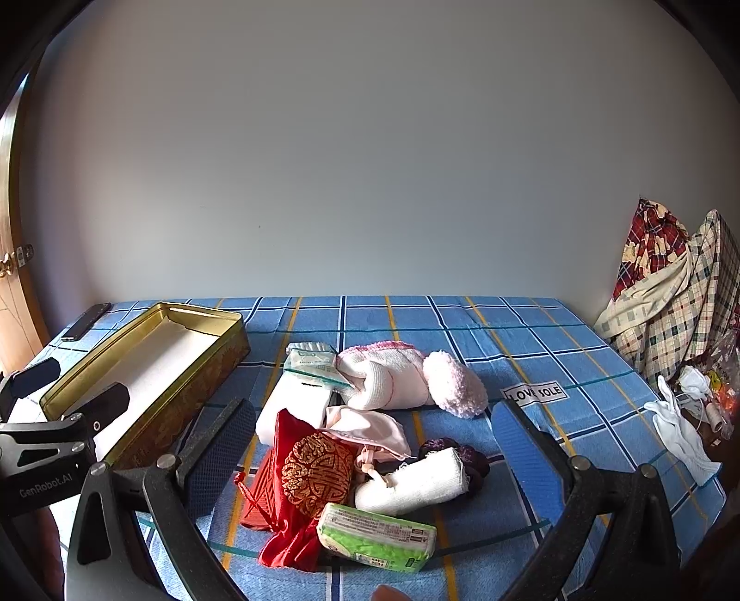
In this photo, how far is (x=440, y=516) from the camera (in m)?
0.175

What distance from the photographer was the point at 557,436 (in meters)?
0.234

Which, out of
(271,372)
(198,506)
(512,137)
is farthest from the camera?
(512,137)

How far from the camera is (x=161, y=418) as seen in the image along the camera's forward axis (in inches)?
7.86

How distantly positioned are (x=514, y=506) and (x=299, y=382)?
0.767 feet

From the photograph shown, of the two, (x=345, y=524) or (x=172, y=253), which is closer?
(x=345, y=524)

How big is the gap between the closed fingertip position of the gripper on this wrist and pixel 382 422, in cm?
11.5

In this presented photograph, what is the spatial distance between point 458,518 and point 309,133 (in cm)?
52.5

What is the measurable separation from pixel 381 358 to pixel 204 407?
0.679 feet

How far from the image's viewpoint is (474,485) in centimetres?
18.4

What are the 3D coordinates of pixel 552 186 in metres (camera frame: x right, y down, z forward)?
(0.354, -0.262, 0.437)

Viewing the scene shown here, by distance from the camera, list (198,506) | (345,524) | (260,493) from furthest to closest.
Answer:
(260,493) → (345,524) → (198,506)

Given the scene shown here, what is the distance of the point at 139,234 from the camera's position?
0.418 m

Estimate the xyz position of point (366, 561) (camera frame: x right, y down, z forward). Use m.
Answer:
(-0.005, 0.153, 0.131)

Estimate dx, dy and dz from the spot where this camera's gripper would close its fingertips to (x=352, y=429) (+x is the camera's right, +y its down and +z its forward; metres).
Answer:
(-0.017, 0.050, 0.079)

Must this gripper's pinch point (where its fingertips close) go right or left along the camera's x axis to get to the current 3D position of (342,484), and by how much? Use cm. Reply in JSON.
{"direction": "left", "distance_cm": 2.3}

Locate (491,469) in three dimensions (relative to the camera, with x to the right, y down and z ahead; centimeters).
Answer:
(10.4, 13.3, 20.9)

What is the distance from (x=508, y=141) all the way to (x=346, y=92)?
29.2 centimetres

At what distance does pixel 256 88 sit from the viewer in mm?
327

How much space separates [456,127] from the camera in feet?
1.267

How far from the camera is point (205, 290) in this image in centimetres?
49.2

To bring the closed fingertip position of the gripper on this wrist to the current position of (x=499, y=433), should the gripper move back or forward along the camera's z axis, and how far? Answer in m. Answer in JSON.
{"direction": "back", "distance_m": 0.034}

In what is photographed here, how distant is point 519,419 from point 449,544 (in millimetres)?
145

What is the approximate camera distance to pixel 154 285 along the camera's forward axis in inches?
18.65

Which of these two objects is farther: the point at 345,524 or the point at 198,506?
the point at 345,524

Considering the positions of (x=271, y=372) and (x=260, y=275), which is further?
(x=260, y=275)

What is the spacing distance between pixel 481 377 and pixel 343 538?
257 mm
